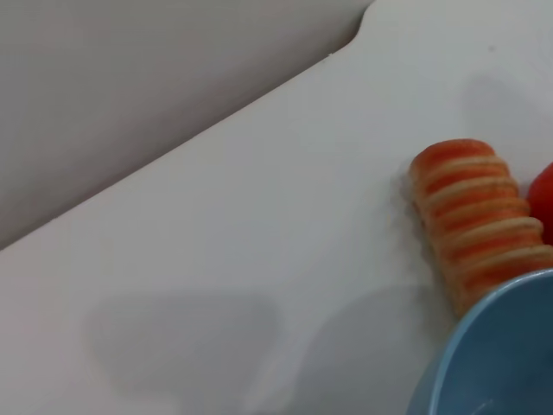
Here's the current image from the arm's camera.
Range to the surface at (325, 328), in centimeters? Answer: 29.7 centimeters.
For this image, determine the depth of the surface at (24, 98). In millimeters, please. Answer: 291 millimeters.
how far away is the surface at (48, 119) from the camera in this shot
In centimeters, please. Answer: 31.3 centimeters.
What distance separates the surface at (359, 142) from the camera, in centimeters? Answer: 37.3 centimeters.
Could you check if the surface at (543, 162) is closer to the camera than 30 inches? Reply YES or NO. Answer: YES.
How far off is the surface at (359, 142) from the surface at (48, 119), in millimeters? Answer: 202 millimeters.
